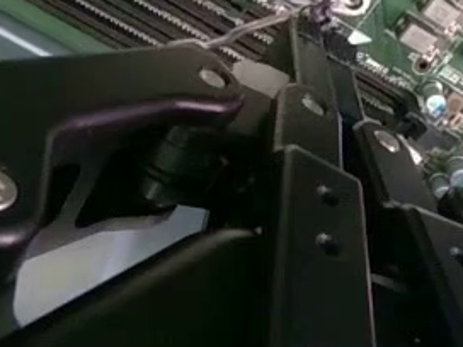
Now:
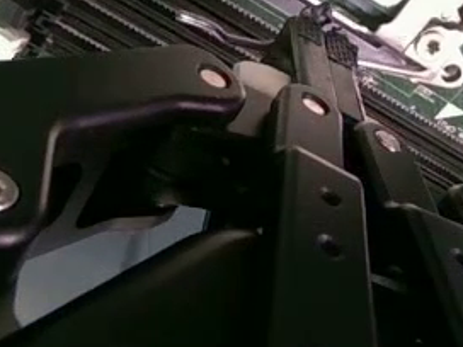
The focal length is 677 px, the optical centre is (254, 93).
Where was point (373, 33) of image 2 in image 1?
out of view
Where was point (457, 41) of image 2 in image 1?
out of view
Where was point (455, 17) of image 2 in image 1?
out of view
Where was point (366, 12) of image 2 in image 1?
out of view
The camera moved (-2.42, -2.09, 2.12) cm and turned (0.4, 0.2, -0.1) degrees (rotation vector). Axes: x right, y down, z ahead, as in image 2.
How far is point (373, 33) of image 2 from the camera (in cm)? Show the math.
In image 1: out of view, so can't triangulate
Estimated depth ≈ 17.3 cm
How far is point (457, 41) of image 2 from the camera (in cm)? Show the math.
In image 1: out of view, so can't triangulate
Estimated depth ≈ 17.5 cm
